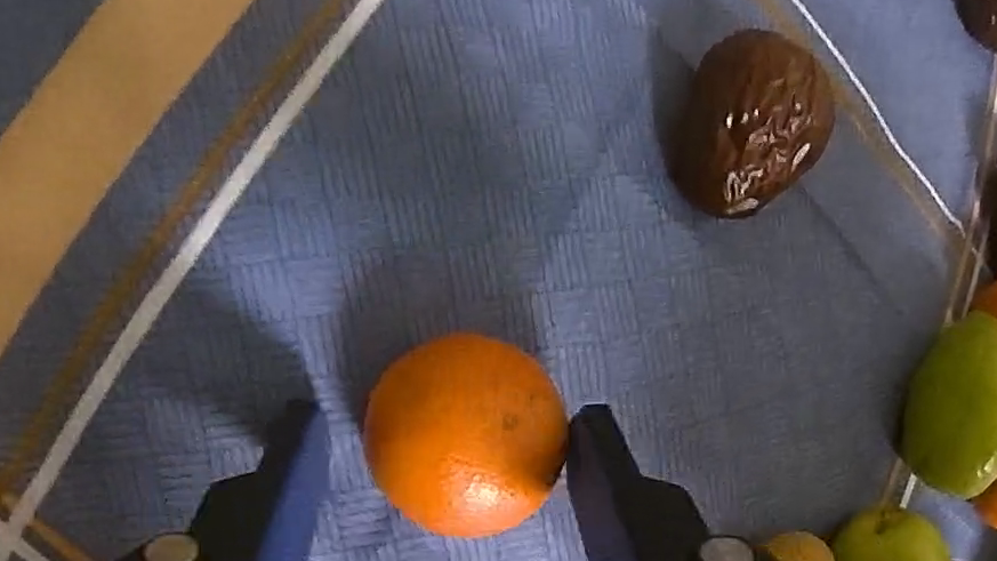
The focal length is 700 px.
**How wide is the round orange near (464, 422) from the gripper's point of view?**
33 mm.

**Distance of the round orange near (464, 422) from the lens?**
104 mm.

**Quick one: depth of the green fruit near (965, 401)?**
140 mm.

